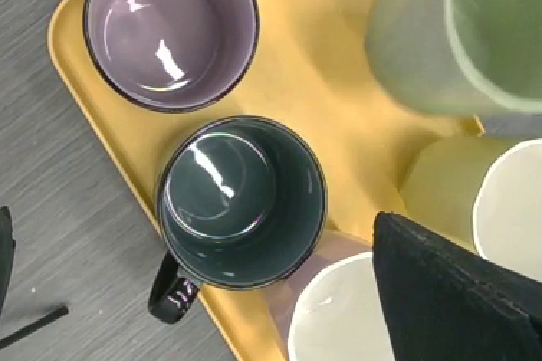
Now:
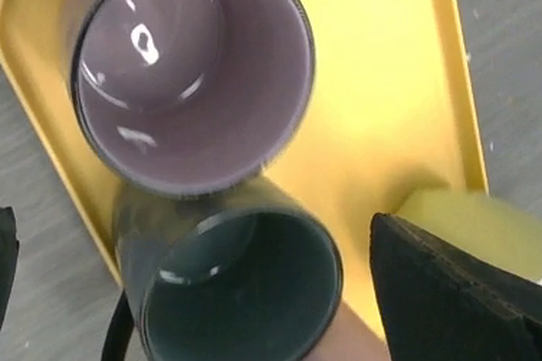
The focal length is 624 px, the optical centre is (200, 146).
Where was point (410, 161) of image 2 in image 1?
[410, 125]
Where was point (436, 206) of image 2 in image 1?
[432, 150]
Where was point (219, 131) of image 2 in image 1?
[209, 81]
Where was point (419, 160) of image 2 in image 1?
[418, 124]
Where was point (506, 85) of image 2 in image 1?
hidden
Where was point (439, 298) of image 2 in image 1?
on the gripper
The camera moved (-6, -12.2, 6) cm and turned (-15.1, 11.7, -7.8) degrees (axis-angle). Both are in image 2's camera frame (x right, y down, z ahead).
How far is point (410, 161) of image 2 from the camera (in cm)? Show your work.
In image 1: (410, 125)
Lens distortion: small
With the camera's turn undone = (410, 125) rotated by (15.1, -11.7, 7.8) degrees = (293, -20)
Disparity in y = -20 − 161 = -181 px
Pixels from centre = -20 − 146 = -166 px
Depth = (focal length × move down − pixels from centre × move ahead) ÷ disparity = (624 × (-12.2) − (-166) × 6) ÷ (-181) = (-7612.8 − (-996)) ÷ (-181) = -6616.8 ÷ (-181) = 36.6 cm
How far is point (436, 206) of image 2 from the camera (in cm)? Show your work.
In image 1: (432, 150)
Lens distortion: small
With the camera's turn undone = (432, 150) rotated by (15.1, -11.7, 7.8) degrees = (308, 9)
Disparity in y = 9 − 206 = -197 px
Pixels from centre = 9 − 146 = -137 px
Depth = (focal length × move down − pixels from centre × move ahead) ÷ disparity = (624 × (-12.2) − (-137) × 6) ÷ (-197) = (-7612.8 − (-822)) ÷ (-197) = -6790.8 ÷ (-197) = 34.5 cm
